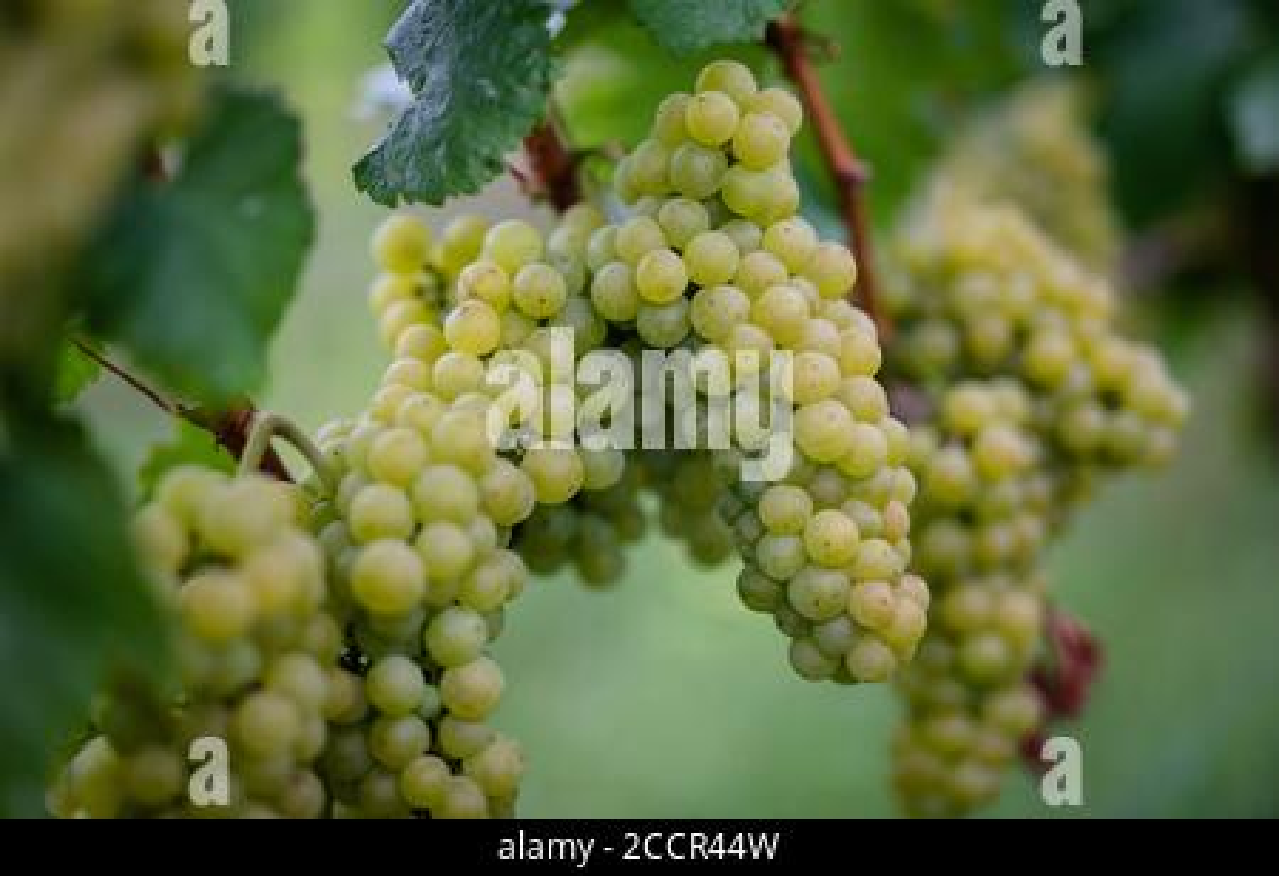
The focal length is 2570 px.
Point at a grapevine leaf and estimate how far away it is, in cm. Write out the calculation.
Location: (208, 254)
Endpoints: (160, 376), (271, 98)
Size in the image = √((271 − 160)² + (376 − 98)²) = 299 px
True size ≈ 5.0 cm
Distance from the camera = focal length × true size ÷ size in the image = 2570 × 5.0 ÷ 299 = 43.0 cm
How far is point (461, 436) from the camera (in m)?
0.462
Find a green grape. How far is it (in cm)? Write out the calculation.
Location: (387, 578)
Endpoints: (370, 544), (405, 612)
Size in the image = √((405 − 370)² + (612 − 544)²) = 76 px
True size ≈ 1.3 cm
Distance from the camera = focal length × true size ÷ size in the image = 2570 × 1.3 ÷ 76 = 44.0 cm
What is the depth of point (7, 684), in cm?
39.7
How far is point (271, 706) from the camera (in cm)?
43.3
